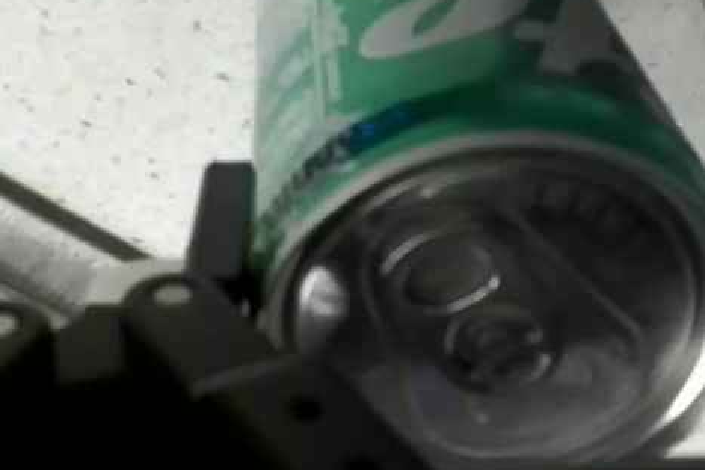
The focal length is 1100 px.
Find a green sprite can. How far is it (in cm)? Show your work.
Position in the image: (494, 260)
Edge pixels: (265, 307), (641, 71)
Apparent span = √((641 − 265)² + (307 − 71)²) = 444 px
Physical span ≈ 5.4 cm
Distance = focal length × physical span ÷ apparent span = 1100 × 5.4 ÷ 444 = 13.4 cm
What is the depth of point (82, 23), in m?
0.251
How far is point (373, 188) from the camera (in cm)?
12.4
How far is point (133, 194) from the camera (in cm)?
28.2
